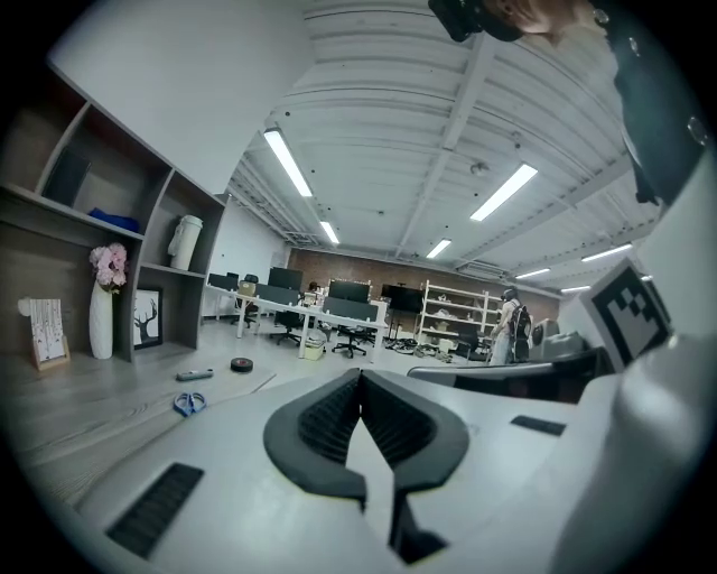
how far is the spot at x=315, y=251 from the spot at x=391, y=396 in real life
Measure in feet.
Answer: about 17.7 feet
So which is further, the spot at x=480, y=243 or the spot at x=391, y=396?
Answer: the spot at x=480, y=243
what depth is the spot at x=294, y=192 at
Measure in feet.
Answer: about 9.6 feet
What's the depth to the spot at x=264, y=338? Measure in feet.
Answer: about 9.6 feet
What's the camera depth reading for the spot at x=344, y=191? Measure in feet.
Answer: about 9.1 feet
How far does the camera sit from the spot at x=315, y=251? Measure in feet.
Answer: about 17.0 feet
